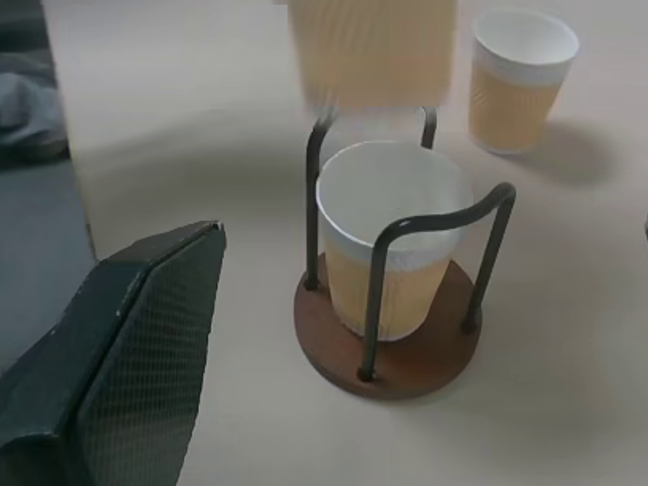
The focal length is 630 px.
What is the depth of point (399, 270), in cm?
26.2
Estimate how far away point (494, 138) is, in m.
0.444
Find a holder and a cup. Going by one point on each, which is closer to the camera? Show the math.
Holder: pixel (429, 358), depth ≈ 32.2 cm
Cup: pixel (524, 48), depth ≈ 42.3 cm
Comparison: 32.2 < 42.3
Closer to the camera: holder
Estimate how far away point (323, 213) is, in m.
0.265
